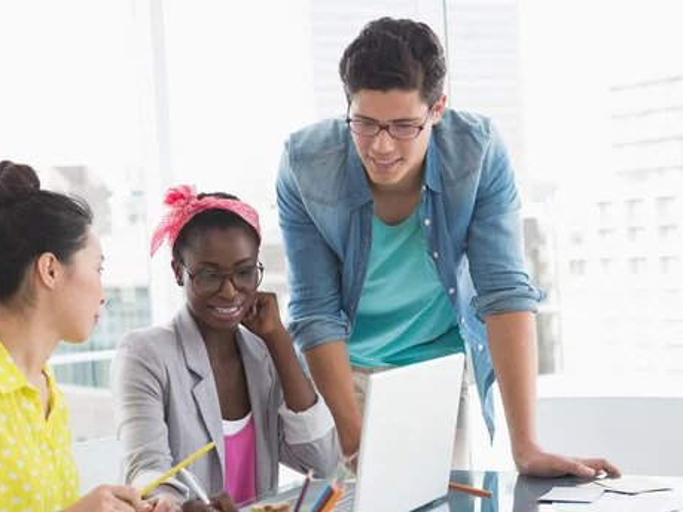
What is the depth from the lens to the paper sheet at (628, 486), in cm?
160.4
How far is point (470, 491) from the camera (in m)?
1.640
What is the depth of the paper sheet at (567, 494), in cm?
156.2
